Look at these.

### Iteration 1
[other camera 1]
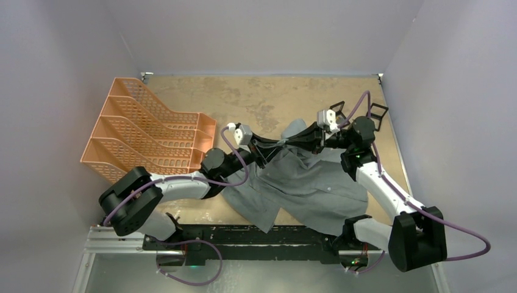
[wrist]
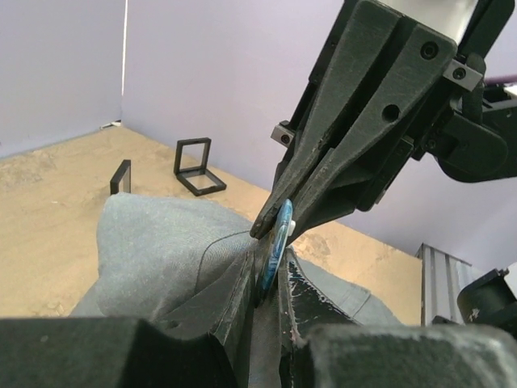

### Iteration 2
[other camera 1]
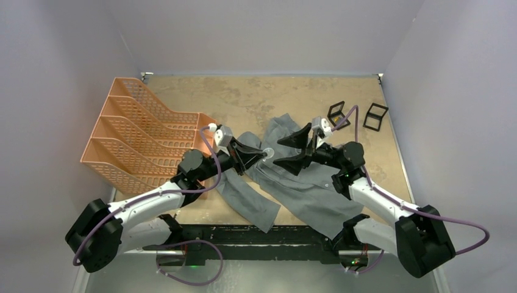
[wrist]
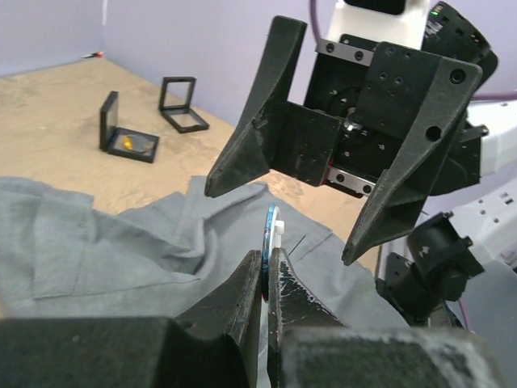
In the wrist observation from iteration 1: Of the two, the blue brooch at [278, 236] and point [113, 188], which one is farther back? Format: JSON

{"value": "point [113, 188]"}

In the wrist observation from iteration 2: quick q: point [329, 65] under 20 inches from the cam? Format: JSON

{"value": true}

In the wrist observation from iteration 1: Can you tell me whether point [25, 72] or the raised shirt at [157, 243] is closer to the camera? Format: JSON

{"value": "raised shirt at [157, 243]"}

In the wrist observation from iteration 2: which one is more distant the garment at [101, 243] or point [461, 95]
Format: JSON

{"value": "garment at [101, 243]"}

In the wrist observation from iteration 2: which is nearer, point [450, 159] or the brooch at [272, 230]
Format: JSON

{"value": "brooch at [272, 230]"}

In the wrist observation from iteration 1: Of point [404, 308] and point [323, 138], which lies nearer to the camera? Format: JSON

{"value": "point [323, 138]"}

